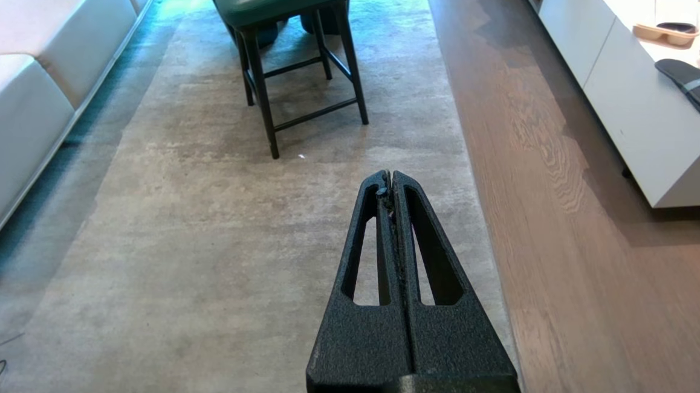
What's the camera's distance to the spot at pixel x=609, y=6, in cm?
About 132.7 centimeters from the camera.
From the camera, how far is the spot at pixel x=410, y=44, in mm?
1981 millimeters from the camera.
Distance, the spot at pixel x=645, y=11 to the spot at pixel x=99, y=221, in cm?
Just about 198.7 centimeters.
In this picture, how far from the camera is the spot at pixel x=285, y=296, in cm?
About 118.4 centimeters from the camera.
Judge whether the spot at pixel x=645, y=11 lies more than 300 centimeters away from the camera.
no
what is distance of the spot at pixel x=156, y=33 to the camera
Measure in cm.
Roughly 220.7 centimeters from the viewpoint.
